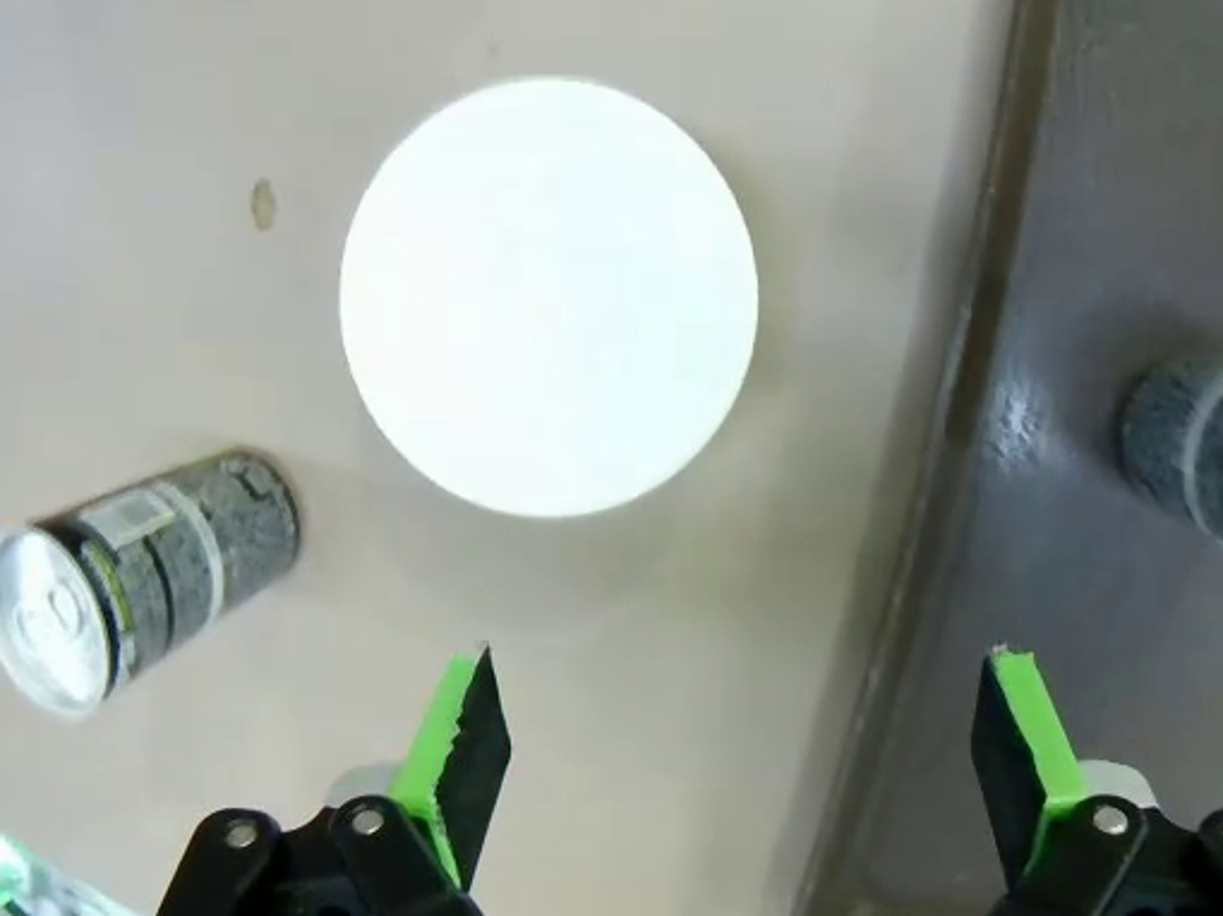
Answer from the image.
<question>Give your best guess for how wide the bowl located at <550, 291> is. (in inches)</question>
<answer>Looks like 4.5 in.</answer>
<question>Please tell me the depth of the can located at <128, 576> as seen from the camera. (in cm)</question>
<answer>Close to 19.0 cm.</answer>
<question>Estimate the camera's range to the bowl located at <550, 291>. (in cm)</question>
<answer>I'd estimate 21.7 cm.</answer>
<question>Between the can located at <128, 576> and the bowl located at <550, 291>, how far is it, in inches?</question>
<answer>Roughly 5.4 in in a straight line.</answer>
